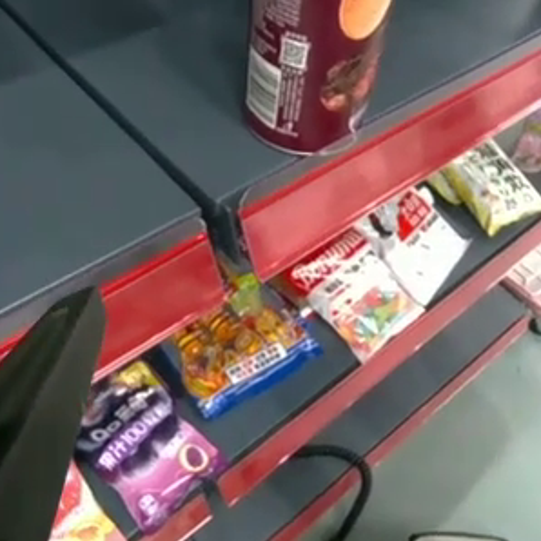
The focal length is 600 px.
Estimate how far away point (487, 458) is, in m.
1.283
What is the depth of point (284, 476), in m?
1.077
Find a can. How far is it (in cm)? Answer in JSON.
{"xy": [316, 37], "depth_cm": 26.5}
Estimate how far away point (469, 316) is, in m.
1.335
